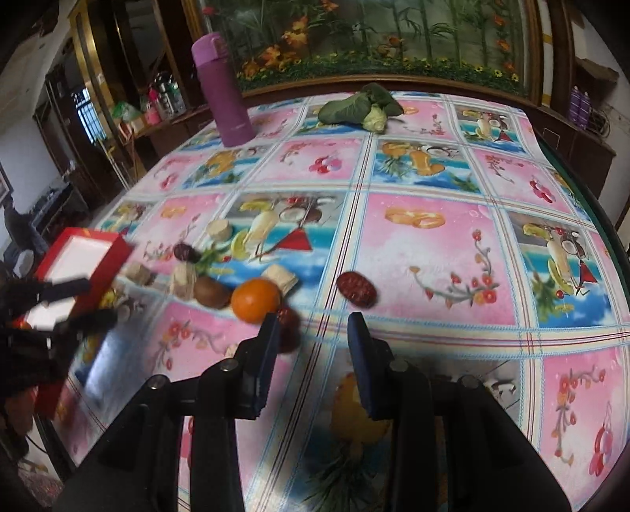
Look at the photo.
- the point at (129, 120) range from camera: 1237 mm
- the point at (215, 189) range from camera: 295 mm
- the point at (382, 146) range from camera: 301 mm
- the point at (151, 125) range from camera: 1332 mm
- the point at (428, 240) range from camera: 179 mm
